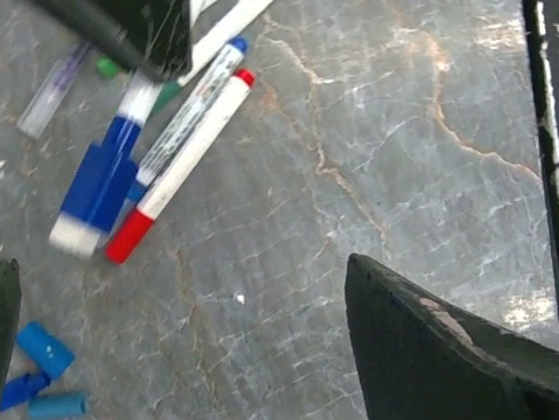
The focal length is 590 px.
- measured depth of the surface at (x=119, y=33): 14.1 cm.
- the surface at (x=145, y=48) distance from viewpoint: 15.1 cm.
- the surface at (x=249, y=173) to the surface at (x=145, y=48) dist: 17.0 cm.
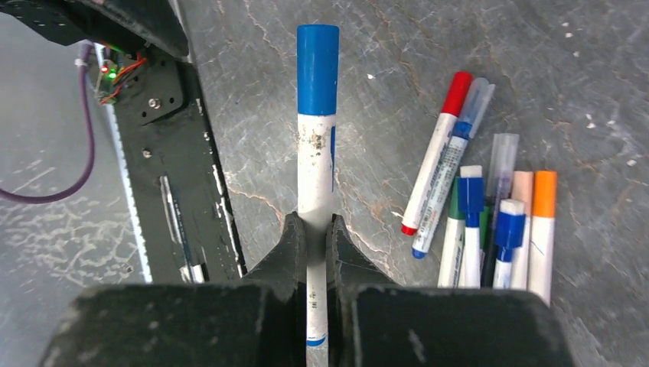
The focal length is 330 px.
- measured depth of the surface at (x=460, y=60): 23.8 cm.
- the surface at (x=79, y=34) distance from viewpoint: 26.8 cm.
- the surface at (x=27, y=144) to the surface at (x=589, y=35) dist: 60.4 cm.
